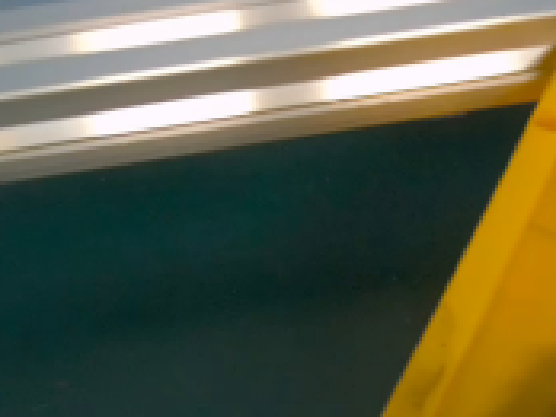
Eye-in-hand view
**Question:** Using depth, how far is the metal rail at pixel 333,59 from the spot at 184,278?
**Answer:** My estimate is 98mm.

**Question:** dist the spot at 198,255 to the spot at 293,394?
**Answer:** It's about 68mm.

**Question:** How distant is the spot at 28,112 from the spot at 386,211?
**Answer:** I get 130mm.

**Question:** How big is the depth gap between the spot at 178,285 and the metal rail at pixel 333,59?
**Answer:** About 42mm.

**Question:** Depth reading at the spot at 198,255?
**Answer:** That's 226mm.

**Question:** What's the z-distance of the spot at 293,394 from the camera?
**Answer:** It's roughly 190mm from the lens.

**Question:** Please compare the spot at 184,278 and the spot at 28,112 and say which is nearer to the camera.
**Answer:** Should be the spot at 28,112.

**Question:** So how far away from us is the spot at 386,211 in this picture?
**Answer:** 225mm.

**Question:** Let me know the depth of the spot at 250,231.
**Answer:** That's 229mm.

